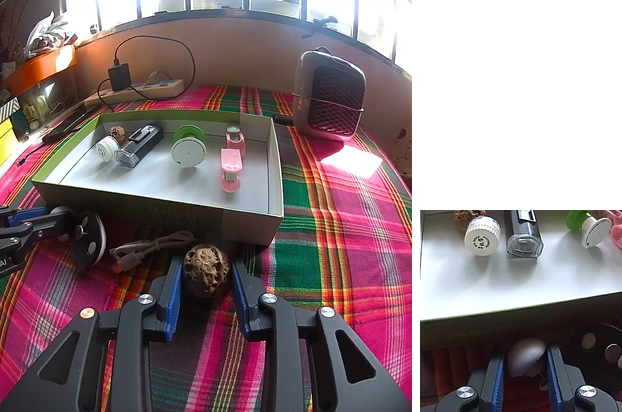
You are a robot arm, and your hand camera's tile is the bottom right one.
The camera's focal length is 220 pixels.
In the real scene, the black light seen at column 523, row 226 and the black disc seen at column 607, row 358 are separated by 11.6 cm, point to point.
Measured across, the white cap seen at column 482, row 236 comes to 2.6 cm.
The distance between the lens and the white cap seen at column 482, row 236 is 15.9 cm.
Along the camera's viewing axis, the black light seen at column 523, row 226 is 17.2 cm out.
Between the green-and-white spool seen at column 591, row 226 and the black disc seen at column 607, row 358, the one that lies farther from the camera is the green-and-white spool.
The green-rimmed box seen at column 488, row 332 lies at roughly 12.0 cm from the camera.
